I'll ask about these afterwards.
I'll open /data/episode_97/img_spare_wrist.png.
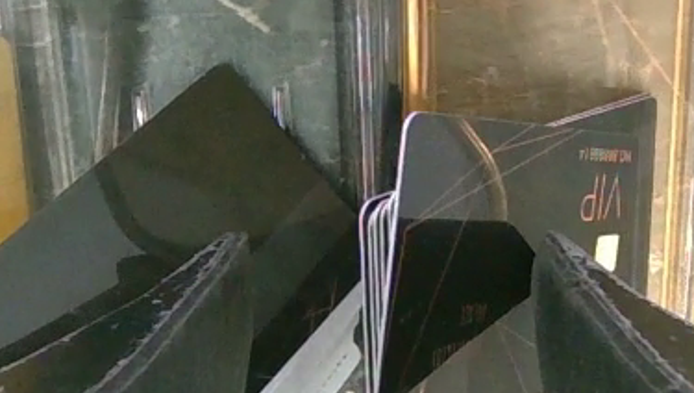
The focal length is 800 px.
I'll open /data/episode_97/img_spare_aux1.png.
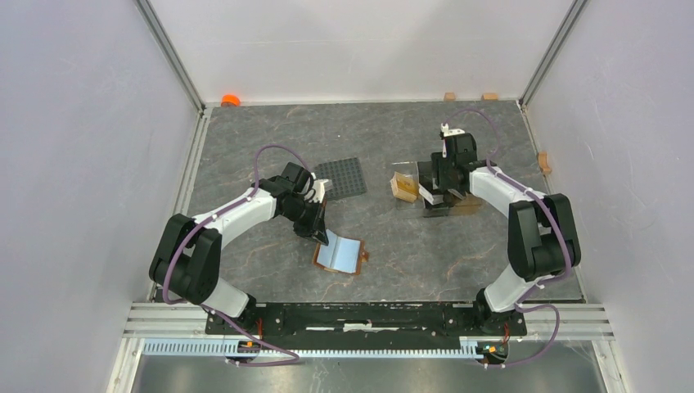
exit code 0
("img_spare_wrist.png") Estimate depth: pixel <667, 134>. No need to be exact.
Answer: About 190 millimeters
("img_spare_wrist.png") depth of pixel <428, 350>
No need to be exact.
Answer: About 146 millimeters
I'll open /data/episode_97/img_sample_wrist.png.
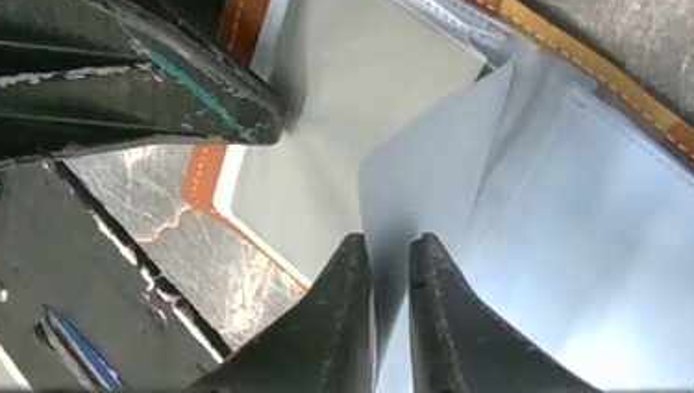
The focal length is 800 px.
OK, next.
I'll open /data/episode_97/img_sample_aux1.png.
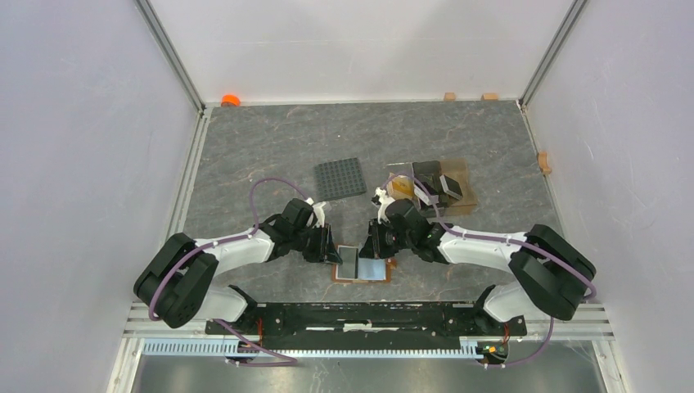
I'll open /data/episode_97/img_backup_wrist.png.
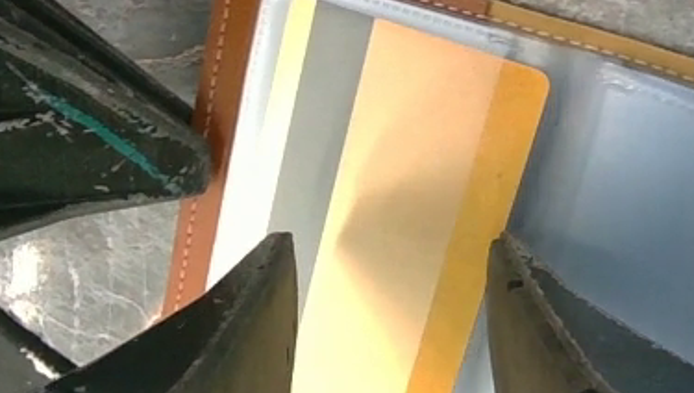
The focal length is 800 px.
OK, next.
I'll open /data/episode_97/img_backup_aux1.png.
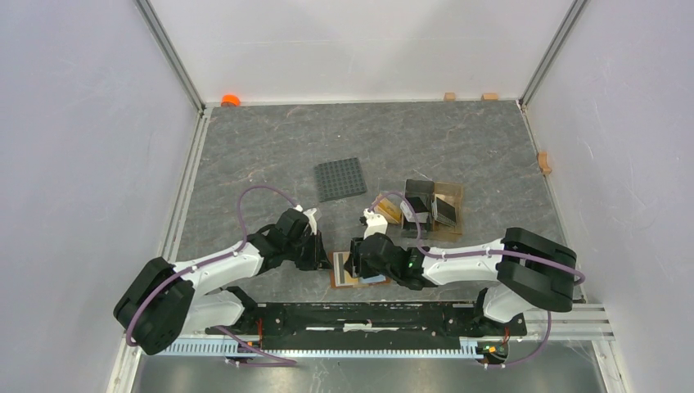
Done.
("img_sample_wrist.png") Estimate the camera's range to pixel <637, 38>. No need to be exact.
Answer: About 148 millimeters
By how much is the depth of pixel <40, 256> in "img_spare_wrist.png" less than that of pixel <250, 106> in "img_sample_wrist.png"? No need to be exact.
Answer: 28 millimeters
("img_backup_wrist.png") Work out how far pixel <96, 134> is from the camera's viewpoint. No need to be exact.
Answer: About 158 millimeters
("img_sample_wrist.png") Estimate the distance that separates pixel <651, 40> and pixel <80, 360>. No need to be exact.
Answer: About 262 millimeters
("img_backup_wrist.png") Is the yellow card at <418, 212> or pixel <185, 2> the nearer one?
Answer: The yellow card at <418, 212>
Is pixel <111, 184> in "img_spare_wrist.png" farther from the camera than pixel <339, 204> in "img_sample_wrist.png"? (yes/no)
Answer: No
